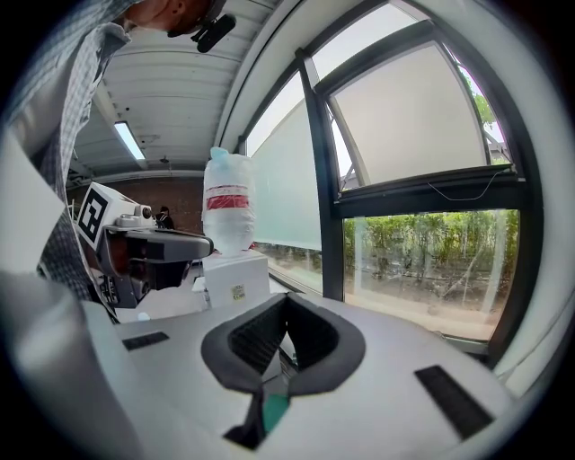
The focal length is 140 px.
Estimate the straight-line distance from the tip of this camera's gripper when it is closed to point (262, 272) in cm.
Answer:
51.2

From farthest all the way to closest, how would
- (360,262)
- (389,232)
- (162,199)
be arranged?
1. (162,199)
2. (360,262)
3. (389,232)

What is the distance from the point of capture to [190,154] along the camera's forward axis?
268.2cm

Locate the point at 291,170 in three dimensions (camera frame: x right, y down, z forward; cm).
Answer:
(3.3, -50.0, 111.0)

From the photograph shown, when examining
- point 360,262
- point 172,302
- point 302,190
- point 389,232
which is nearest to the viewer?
point 389,232

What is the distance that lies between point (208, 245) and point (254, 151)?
6.704ft

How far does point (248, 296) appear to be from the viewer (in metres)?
0.54

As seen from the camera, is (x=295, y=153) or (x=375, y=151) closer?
(x=375, y=151)

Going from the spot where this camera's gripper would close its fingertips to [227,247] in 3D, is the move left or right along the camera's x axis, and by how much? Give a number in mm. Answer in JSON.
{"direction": "left", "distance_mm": 259}

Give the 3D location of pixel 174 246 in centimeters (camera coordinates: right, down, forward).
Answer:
(-12.8, 2.1, 12.7)

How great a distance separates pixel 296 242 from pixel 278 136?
1.06 metres

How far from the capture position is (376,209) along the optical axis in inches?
20.72

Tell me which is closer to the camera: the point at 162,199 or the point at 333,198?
the point at 333,198

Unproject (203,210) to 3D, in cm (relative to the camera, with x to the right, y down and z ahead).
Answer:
(-39.5, -8.4, 57.5)

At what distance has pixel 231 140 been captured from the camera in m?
2.15

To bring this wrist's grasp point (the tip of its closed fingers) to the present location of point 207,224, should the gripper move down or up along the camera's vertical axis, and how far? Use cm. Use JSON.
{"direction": "up", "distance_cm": 7.2}

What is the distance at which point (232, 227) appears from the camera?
55.2 centimetres

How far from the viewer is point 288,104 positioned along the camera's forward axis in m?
1.03

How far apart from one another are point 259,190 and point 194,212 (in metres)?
2.68

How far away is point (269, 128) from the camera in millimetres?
1401

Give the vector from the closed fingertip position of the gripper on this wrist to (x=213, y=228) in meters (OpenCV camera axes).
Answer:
(-0.316, -0.052, 0.441)

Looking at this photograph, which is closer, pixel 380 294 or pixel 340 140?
pixel 380 294

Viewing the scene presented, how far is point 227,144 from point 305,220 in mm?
2372

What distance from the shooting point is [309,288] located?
3.435ft

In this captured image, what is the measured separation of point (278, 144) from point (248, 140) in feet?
3.95

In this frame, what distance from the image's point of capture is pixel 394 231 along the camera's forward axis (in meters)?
0.55

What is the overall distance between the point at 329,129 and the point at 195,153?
348.4 cm
